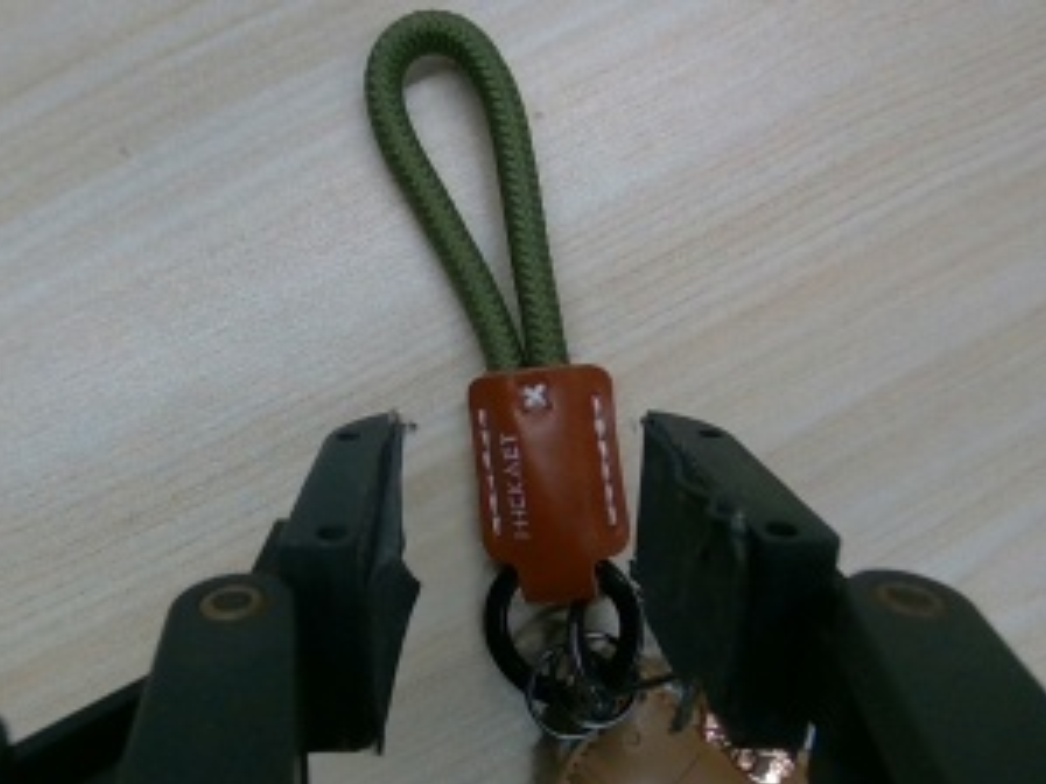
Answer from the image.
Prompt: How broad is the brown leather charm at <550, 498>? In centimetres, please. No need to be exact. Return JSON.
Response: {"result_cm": 2}

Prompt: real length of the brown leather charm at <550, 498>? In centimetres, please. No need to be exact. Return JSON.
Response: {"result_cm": 4}

